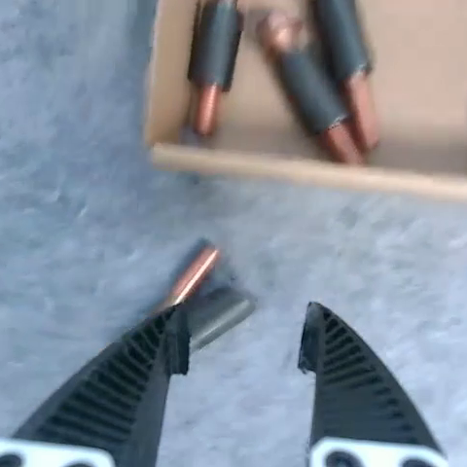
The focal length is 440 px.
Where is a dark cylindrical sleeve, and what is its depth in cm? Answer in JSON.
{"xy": [218, 34], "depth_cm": 17.8}
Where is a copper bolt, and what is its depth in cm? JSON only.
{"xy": [358, 91], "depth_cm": 17.7}
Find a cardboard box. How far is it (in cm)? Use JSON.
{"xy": [436, 49], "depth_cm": 18.3}
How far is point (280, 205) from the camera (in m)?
0.195
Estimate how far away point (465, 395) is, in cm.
18.8
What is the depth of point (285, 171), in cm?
14.2
